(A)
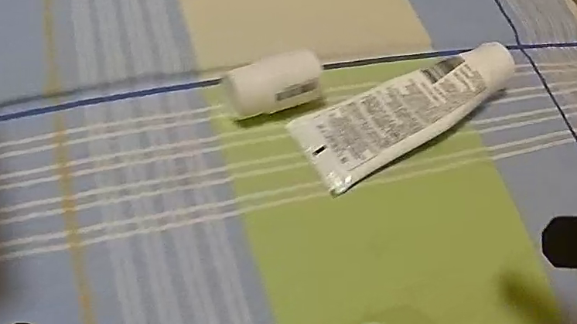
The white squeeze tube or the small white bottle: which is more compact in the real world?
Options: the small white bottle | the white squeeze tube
the small white bottle
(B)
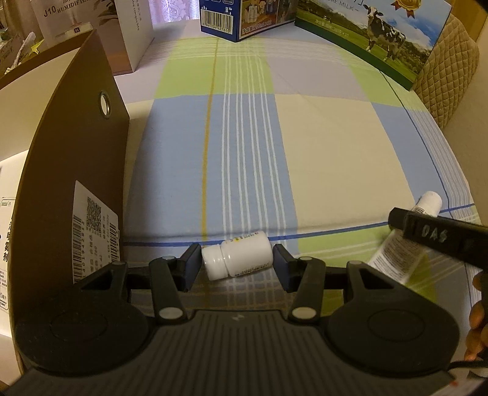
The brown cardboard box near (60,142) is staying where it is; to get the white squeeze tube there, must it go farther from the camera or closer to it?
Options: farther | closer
closer
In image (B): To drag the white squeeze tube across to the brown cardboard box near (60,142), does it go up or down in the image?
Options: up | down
up
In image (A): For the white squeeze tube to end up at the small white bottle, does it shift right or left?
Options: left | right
left
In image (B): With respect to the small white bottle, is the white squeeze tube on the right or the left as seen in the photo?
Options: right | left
right
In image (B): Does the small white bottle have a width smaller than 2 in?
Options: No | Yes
Yes
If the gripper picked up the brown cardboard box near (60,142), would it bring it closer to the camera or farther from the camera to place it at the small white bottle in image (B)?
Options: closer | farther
farther
